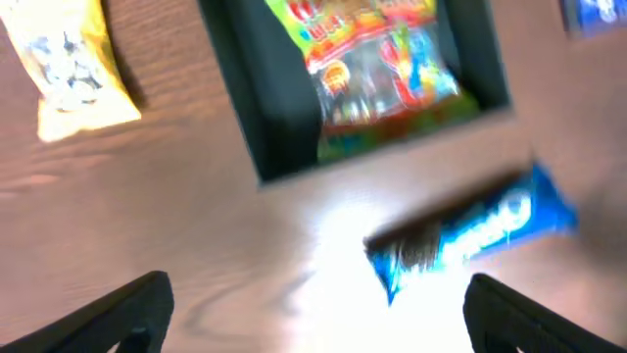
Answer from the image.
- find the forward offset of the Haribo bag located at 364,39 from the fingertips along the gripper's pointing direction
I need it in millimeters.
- The gripper's remaining advance to be level with the Haribo bag located at 364,39 is 220 millimeters.
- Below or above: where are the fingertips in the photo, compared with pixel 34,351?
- In the photo, the fingertips are above pixel 34,351.
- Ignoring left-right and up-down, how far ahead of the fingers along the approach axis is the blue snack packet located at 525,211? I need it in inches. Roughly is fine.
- Projected onto the approach axis, the distance from the fingertips to the blue snack packet located at 525,211 comes to 6 inches.
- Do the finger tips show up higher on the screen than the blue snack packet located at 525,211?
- No.
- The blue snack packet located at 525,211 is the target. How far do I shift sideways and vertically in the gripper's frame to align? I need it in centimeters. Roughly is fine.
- The in-plane displacement from the gripper axis to the blue snack packet located at 525,211 amounts to 18 centimeters to the right and 7 centimeters down.
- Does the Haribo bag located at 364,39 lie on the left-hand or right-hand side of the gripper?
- In the photo, the Haribo bag located at 364,39 is found to the right of the gripper.
